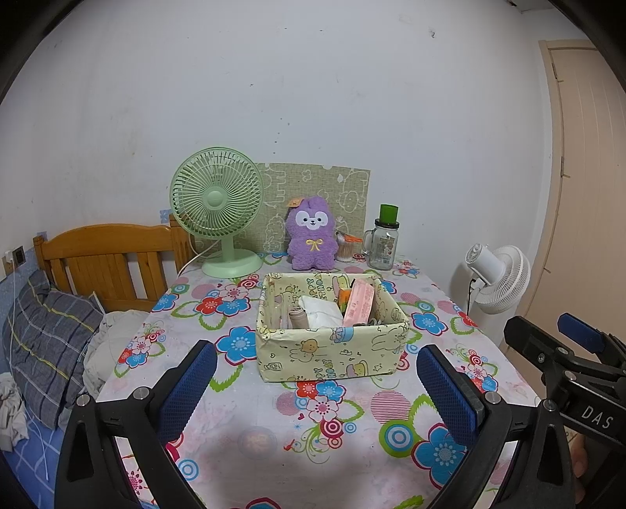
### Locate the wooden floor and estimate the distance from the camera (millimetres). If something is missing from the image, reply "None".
None

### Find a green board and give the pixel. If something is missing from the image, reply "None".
317,184

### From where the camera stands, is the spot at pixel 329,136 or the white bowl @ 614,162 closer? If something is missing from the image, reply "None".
None

